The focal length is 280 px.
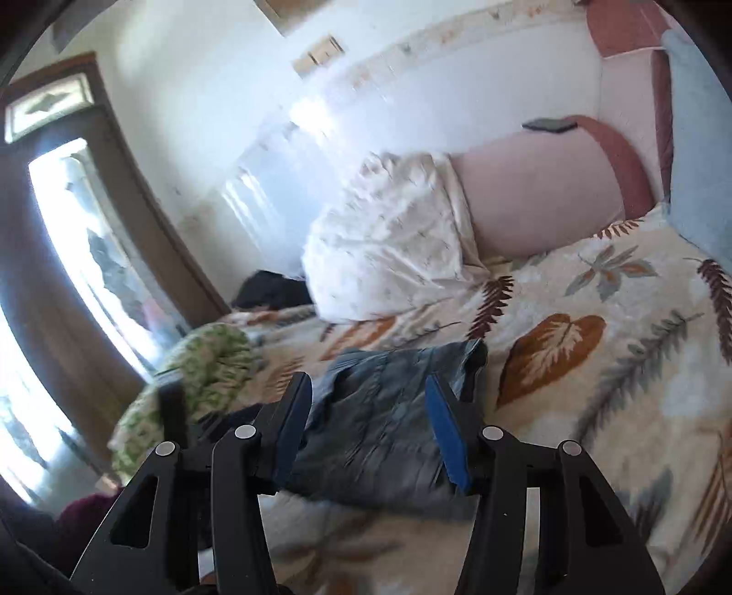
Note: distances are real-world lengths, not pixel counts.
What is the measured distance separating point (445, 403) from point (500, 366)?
0.269 m

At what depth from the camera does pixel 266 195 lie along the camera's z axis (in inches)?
38.74

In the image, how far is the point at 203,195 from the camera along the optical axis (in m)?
1.080

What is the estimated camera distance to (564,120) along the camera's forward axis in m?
0.436

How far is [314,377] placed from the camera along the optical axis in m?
0.517

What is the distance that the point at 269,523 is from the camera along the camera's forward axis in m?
0.268

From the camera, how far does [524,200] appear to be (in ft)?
1.490

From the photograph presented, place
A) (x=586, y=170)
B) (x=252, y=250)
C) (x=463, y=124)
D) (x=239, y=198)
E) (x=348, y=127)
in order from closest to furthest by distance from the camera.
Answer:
(x=586, y=170) < (x=463, y=124) < (x=348, y=127) < (x=239, y=198) < (x=252, y=250)

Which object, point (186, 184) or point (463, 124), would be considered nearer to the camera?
point (463, 124)

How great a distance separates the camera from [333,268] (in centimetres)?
60.3

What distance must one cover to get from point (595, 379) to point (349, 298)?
18.52 inches

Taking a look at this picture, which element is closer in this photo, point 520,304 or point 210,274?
point 520,304

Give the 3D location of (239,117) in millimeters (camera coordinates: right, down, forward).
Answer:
(-468, -707, 811)

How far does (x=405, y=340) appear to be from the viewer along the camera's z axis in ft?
1.562

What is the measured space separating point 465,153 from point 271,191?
0.709 m

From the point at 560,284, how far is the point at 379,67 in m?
0.746

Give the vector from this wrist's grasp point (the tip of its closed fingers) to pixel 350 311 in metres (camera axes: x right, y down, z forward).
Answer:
(-0.030, -0.023, 0.463)

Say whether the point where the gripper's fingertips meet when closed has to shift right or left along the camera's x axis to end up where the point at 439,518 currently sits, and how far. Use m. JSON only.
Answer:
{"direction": "right", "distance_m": 0.071}

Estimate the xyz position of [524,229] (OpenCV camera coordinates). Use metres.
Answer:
(0.314, -0.147, 0.470)

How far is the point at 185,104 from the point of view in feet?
2.644

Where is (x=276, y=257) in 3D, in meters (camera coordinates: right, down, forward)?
(-0.373, -0.204, 1.150)

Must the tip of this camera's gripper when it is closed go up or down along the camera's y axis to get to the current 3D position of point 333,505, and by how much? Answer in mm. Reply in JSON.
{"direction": "down", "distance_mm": 197}

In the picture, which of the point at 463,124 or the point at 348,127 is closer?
the point at 463,124

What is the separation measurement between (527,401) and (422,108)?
76.7 centimetres

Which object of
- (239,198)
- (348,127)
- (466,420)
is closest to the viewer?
(466,420)

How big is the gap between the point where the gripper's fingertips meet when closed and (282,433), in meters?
0.058

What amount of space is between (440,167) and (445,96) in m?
0.301
